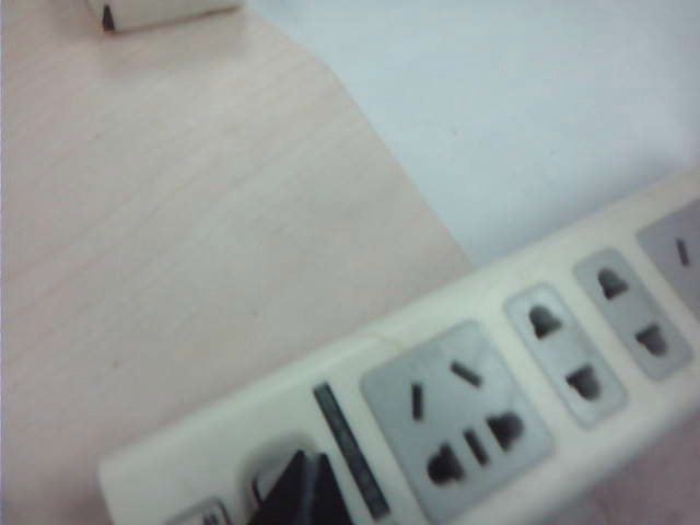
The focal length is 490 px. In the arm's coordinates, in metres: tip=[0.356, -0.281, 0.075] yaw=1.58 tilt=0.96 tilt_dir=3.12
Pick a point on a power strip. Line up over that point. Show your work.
Power strip: pixel (487, 401)
Going straight down, the gripper lands at: (315, 476)
Error right in the image ≈ 0.039 m
Error up in the image ≈ 0.015 m
Image right, in the arm's axes = (cos(yaw), sin(yaw)) = (cos(1.58), sin(1.58)) = (-0.009, 1.000)
Image up, in the arm's axes = (-sin(yaw), cos(yaw)) = (-1.000, -0.009)
Move = error right * image right + error up * image up = 0.039 * (-0.009, 1.000) + 0.015 * (-1.000, -0.009) = (-0.015, 0.039) m
Target = tip + move = (0.356, -0.281) + (-0.015, 0.039) = (0.341, -0.242) m
Length of the move = sqrt((-0.015)^2 + 0.039^2) = 0.042 m
Lined up before moving (within 0.02 m)? 0.042 >= 0.02, so no
